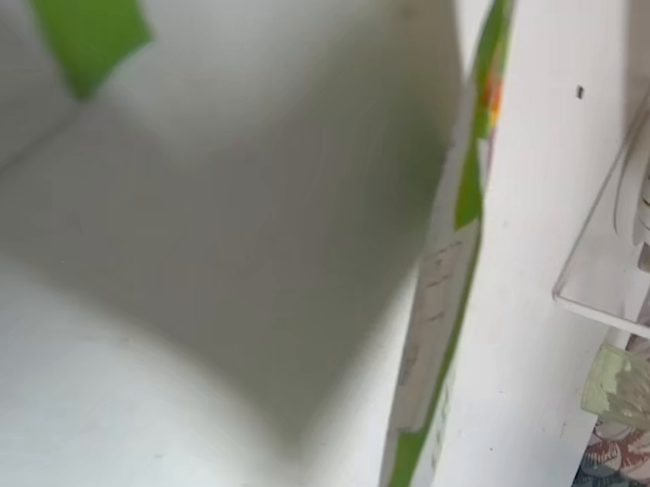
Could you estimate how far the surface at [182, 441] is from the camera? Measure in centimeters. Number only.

14.5

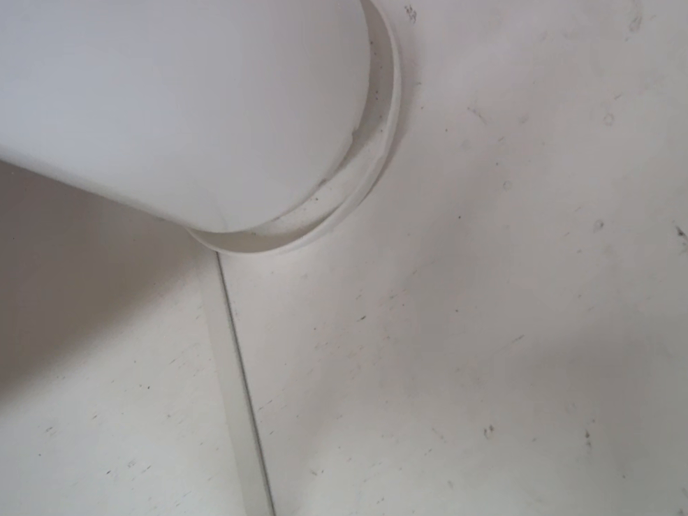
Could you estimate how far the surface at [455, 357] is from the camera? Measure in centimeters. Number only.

16.4

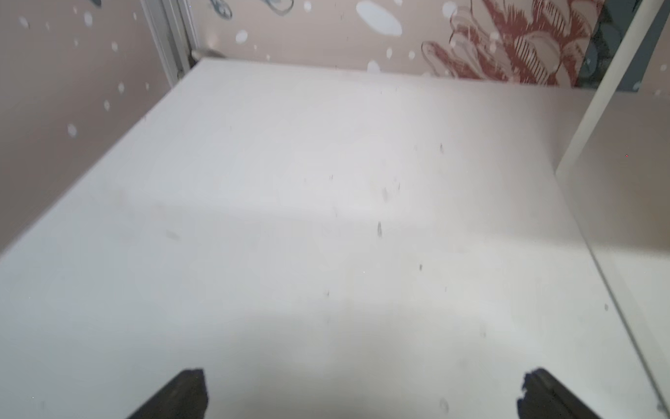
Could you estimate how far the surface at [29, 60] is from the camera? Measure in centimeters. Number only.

29.9

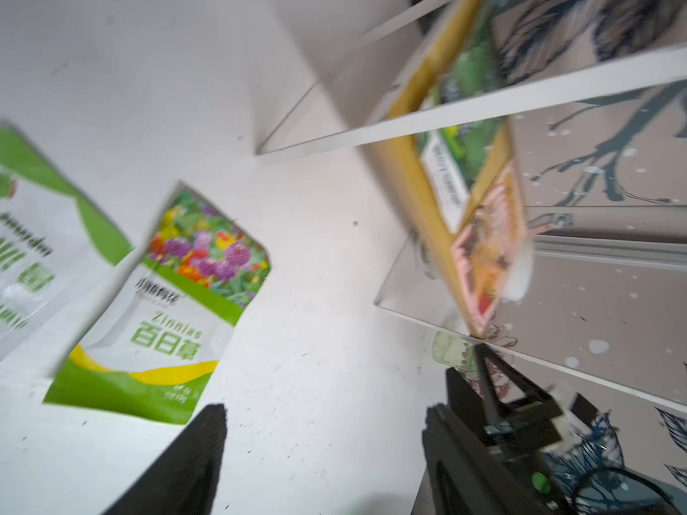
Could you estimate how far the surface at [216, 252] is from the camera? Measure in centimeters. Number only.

27.4

